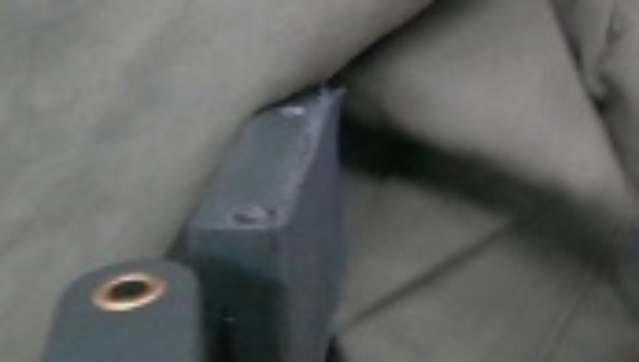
<question>Let me know the depth of pixel (437, 349). I need it in millimetres. Answer in a sentence.</question>
<answer>Pixel (437, 349) sits 102 millimeters from the camera.</answer>
<question>Let me know the depth of pixel (216, 24). I need it in millimetres. Answer in a sentence.</question>
<answer>Pixel (216, 24) sits 118 millimeters from the camera.</answer>
<question>Let me know the depth of pixel (90, 138). I need it in millimetres. Answer in a sentence.</question>
<answer>Pixel (90, 138) sits 128 millimeters from the camera.</answer>
<question>Let me know the depth of pixel (574, 264). I need it in millimetres. Answer in a sentence.</question>
<answer>Pixel (574, 264) sits 99 millimeters from the camera.</answer>
<question>Let me know the depth of pixel (60, 179). I need it in millimetres. Answer in a sentence.</question>
<answer>Pixel (60, 179) sits 131 millimeters from the camera.</answer>
<question>Let me know the depth of pixel (238, 245). I need it in millimetres. Answer in a sentence.</question>
<answer>Pixel (238, 245) sits 74 millimeters from the camera.</answer>
